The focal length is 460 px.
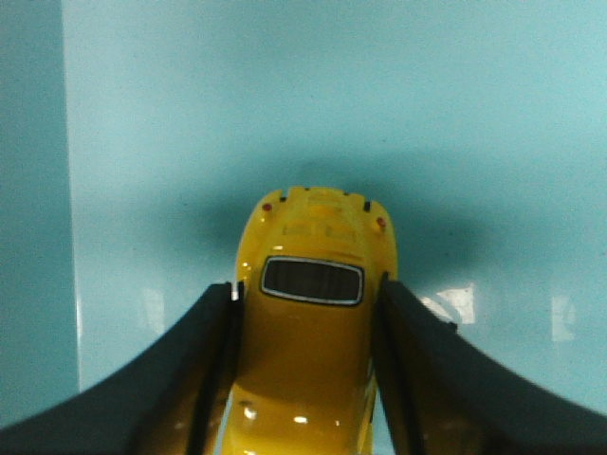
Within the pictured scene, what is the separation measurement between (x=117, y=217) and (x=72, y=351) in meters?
0.05

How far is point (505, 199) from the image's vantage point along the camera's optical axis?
0.17 meters

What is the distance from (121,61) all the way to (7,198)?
0.208 ft

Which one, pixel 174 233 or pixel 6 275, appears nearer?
pixel 6 275

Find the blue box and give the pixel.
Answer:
(285, 104)

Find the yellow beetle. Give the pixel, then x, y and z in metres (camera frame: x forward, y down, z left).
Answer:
(312,321), at (0.111, 0.027, -0.002)

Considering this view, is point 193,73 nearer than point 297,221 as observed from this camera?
No

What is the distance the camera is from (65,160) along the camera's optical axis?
17.3cm

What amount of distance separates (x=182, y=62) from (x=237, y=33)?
0.075 feet

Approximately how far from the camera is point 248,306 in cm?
11.5

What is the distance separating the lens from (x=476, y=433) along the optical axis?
0.204 feet

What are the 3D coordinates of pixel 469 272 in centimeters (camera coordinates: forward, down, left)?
(16.8, 2.4, -6.0)

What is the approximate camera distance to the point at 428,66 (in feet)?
0.54

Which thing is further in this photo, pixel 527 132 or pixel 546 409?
pixel 527 132

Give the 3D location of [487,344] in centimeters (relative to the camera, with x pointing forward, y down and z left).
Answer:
(16.8, 5.0, -6.6)

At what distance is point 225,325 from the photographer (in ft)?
0.35

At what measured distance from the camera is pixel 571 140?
0.16m

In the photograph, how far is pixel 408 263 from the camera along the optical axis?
0.556 ft

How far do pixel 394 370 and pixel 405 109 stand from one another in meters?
0.10
